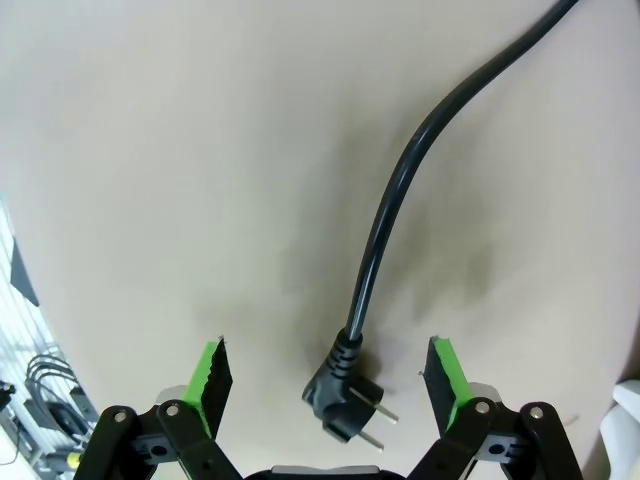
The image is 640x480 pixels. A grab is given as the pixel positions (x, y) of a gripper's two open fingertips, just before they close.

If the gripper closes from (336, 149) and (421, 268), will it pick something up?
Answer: Yes

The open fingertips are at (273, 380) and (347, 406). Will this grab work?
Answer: No

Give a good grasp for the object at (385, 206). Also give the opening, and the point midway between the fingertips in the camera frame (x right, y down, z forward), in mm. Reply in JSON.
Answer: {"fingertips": [[349, 191], [416, 219]], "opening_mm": 31, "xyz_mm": [26, -18, 150]}

